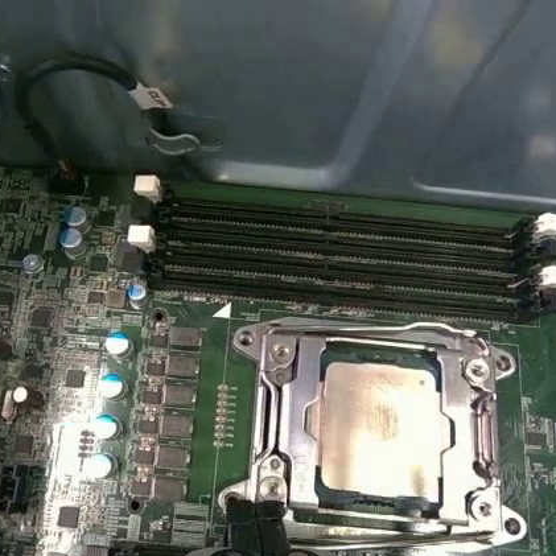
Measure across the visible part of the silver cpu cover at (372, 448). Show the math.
Real size ≈ 7.5 cm
Edge pixels: (372, 326), (372, 547)
Size in the image = 547 - 326 = 221 px
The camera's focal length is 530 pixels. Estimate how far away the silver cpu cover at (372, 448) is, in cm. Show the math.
Distance from the camera = focal length × real size / size in the image = 530 × 7.5 / 221 = 18.0 cm
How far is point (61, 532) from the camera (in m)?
0.171
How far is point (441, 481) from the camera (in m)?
0.172
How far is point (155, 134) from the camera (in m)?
0.184
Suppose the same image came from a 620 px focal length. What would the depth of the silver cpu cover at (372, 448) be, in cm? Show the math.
Distance from the camera = focal length × real size / size in the image = 620 × 7.5 / 221 = 21.0 cm
